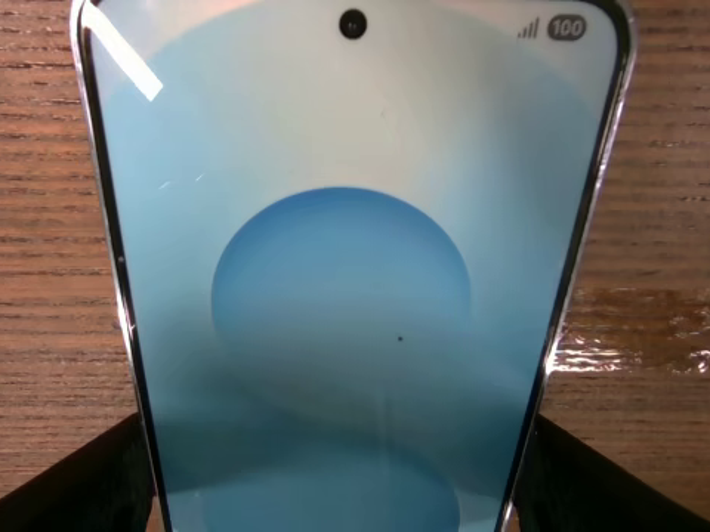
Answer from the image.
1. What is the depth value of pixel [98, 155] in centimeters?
6.7
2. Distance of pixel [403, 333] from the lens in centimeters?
7.7
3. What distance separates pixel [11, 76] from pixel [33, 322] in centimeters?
4.2
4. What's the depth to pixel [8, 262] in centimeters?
7.8
